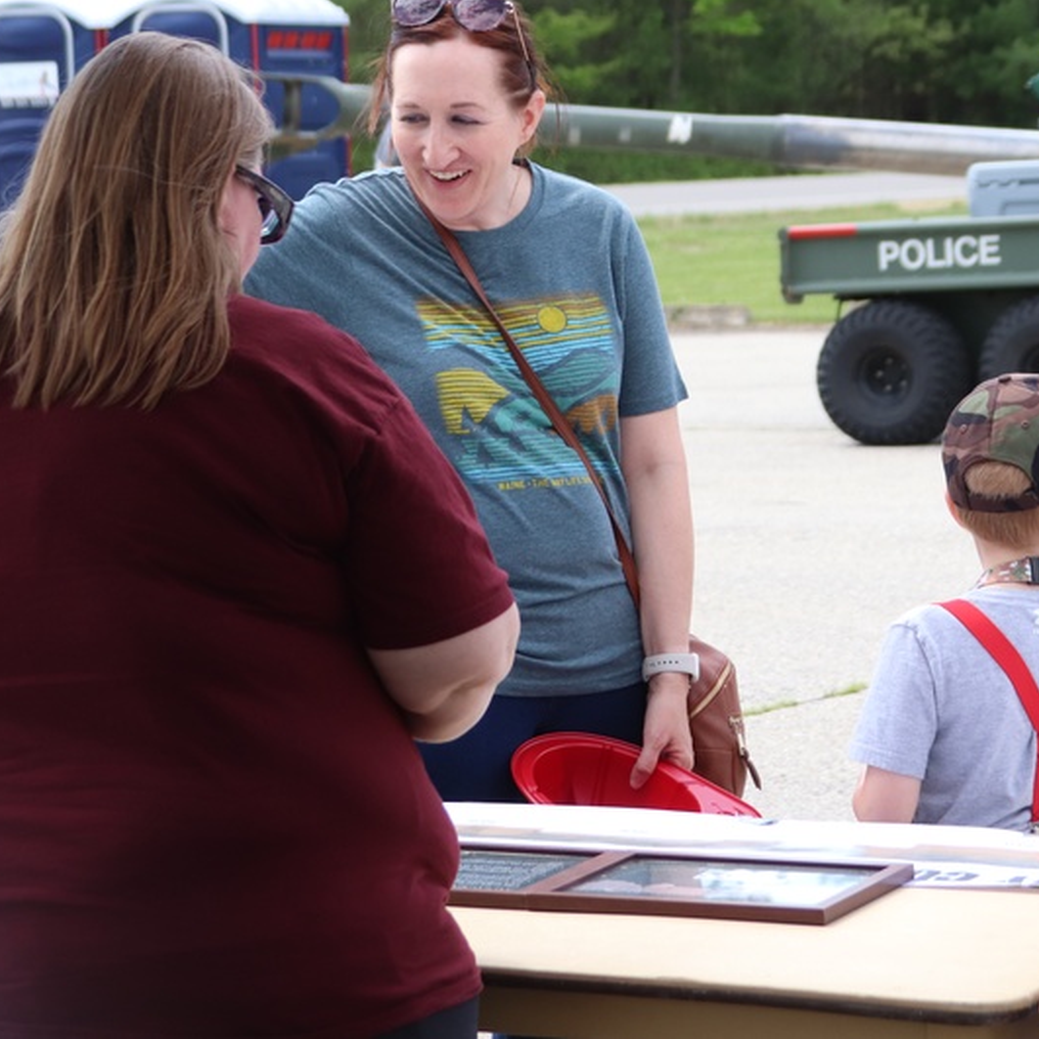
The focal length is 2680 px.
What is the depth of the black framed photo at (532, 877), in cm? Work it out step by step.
Edges: (460, 853), (618, 858)
True size ≈ 16.4 cm
Size in the image = sqrt((618 - 460)^2 + (858 - 853)^2) = 158 px
Depth = focal length * true size / size in the image = 2680 * 16.4 / 158 = 278.2 cm
